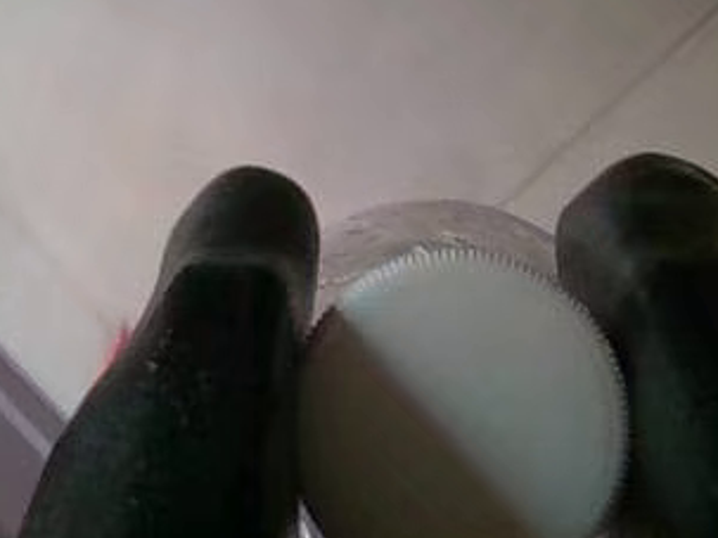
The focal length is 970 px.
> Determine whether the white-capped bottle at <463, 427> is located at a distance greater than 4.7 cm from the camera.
yep
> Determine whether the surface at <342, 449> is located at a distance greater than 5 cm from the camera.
yep
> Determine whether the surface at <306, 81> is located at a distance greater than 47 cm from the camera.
yep
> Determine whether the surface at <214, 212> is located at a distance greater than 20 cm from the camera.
nope
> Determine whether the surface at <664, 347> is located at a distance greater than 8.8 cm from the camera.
nope
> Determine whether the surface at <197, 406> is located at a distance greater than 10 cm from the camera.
nope
